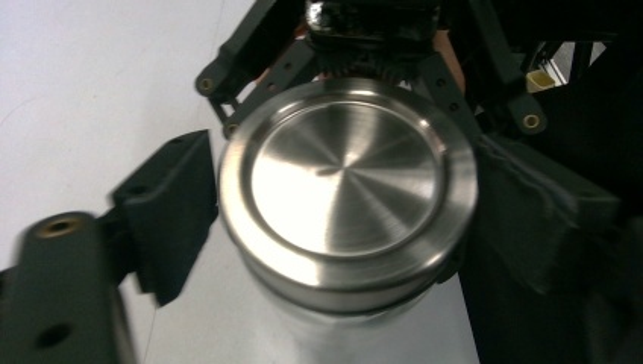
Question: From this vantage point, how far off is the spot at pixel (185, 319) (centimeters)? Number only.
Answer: 20.7

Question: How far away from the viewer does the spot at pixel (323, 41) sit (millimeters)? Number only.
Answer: 120

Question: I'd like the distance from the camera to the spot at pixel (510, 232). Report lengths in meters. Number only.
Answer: 0.082

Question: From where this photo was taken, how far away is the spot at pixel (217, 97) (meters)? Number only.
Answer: 0.133

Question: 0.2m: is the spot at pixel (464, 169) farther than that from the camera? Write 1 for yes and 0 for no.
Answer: 0

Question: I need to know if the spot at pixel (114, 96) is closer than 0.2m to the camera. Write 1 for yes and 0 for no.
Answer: 0

